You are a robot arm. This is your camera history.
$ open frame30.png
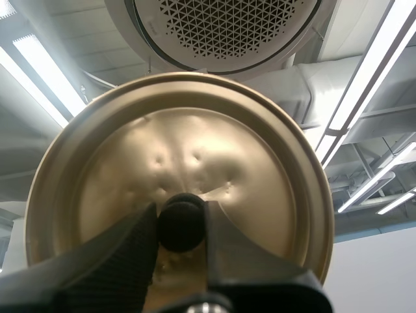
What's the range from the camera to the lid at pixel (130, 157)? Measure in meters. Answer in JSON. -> {"estimate_m": 0.148}
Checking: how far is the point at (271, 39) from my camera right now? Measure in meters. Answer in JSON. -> {"estimate_m": 1.061}
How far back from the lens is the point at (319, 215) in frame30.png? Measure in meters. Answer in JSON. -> {"estimate_m": 0.141}
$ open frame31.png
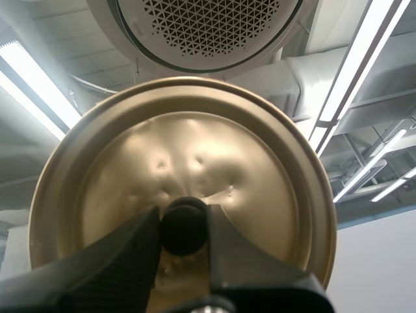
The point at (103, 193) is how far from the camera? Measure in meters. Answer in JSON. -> {"estimate_m": 0.147}
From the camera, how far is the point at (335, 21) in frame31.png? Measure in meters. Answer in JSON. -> {"estimate_m": 1.621}
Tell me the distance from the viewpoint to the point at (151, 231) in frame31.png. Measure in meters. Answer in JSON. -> {"estimate_m": 0.116}
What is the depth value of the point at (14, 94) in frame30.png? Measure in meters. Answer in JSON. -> {"estimate_m": 1.276}
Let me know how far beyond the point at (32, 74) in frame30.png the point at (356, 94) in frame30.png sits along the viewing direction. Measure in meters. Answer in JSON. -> {"estimate_m": 0.597}
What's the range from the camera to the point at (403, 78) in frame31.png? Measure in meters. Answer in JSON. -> {"estimate_m": 2.004}
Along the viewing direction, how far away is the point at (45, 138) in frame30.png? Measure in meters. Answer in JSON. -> {"estimate_m": 1.463}
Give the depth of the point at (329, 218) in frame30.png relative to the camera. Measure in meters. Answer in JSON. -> {"estimate_m": 0.141}
